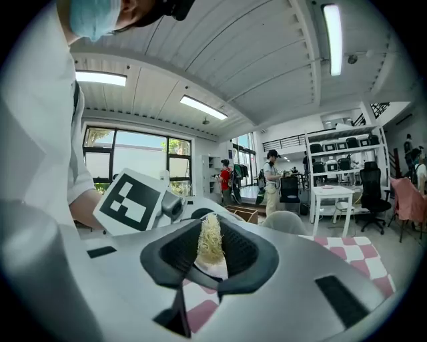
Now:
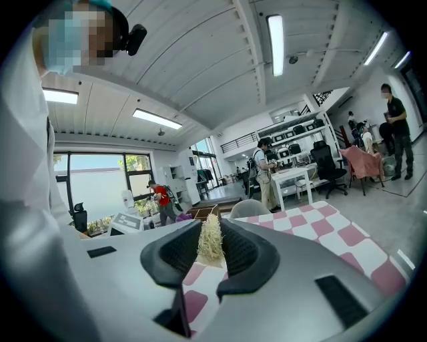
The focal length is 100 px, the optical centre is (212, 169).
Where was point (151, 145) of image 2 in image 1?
[194, 132]
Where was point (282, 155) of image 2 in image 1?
[330, 168]
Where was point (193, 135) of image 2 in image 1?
[236, 128]
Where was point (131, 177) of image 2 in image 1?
[171, 159]
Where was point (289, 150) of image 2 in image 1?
[338, 164]
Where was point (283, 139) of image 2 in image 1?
[334, 150]
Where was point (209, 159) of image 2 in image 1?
[248, 155]
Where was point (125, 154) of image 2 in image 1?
[168, 137]
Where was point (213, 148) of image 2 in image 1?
[254, 145]
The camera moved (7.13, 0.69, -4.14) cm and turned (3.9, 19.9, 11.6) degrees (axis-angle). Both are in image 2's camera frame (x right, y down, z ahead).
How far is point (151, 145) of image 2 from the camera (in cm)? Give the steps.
Same point in image 1: (194, 132)
Lens distortion: too large to triangulate
Estimated depth ~ 324.0 cm
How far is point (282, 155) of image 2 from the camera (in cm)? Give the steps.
Same point in image 1: (330, 168)
Lens distortion: too large to triangulate
Estimated depth ~ 216.4 cm
